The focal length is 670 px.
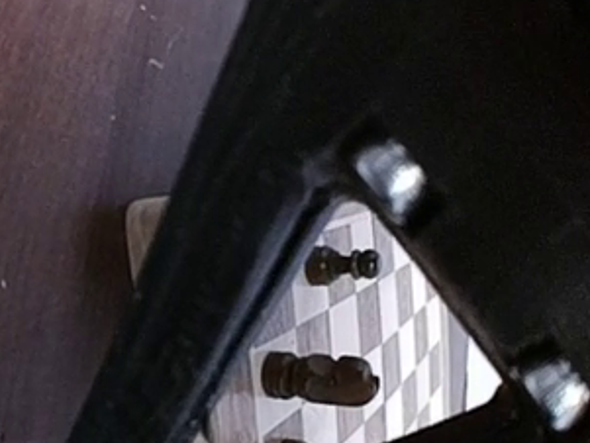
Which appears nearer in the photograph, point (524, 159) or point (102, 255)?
point (524, 159)

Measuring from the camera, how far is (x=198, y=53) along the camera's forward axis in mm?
241

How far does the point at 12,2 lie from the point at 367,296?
0.202 m

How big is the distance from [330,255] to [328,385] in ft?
0.185

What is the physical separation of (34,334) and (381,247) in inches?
7.80

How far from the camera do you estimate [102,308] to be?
0.185 m

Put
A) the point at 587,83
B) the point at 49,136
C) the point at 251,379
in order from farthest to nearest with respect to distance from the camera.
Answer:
the point at 251,379, the point at 49,136, the point at 587,83

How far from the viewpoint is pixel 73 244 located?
177mm

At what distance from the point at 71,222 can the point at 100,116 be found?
0.035 meters

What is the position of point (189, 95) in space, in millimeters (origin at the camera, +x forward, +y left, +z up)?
(232, 37, 45)

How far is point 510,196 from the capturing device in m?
0.046

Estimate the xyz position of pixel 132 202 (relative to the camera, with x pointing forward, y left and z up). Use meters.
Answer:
(0.199, 0.049, 0.006)

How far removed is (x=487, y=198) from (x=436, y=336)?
0.388 metres

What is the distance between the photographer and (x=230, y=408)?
199 millimetres

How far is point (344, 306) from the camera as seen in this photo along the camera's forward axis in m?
0.281

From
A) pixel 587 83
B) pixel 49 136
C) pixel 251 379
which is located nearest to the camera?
pixel 587 83

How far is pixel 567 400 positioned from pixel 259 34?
0.122 ft

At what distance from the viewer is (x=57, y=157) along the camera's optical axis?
0.173 meters

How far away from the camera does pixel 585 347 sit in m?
0.045

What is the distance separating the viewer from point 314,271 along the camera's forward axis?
0.248 meters

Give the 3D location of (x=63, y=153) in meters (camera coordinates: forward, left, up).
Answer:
(0.176, 0.063, 0.019)

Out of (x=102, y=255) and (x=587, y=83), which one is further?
(x=102, y=255)

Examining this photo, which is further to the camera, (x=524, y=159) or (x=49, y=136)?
(x=49, y=136)
